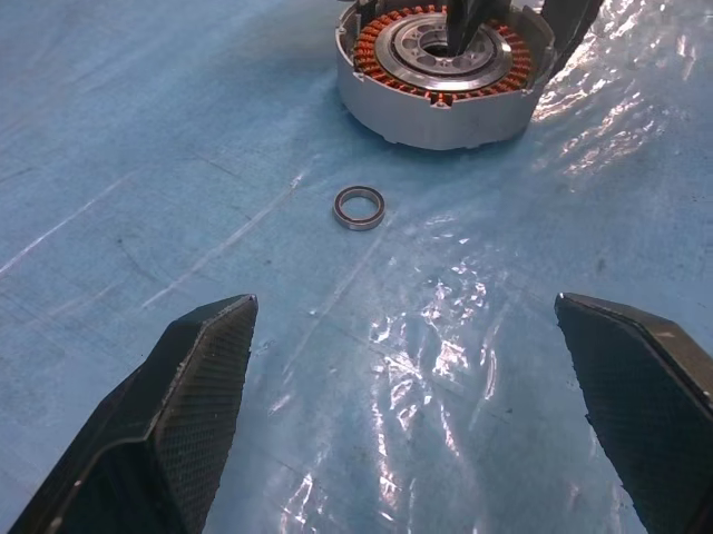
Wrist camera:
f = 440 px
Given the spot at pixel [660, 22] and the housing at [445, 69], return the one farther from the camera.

the spot at pixel [660, 22]

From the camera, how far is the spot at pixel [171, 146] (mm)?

about 191 millimetres

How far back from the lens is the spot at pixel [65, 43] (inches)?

about 9.2 inches

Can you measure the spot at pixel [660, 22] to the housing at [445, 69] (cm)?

about 17.4 centimetres

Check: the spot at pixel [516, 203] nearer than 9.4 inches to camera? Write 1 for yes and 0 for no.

1

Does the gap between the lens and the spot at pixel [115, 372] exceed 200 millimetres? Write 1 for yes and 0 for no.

0

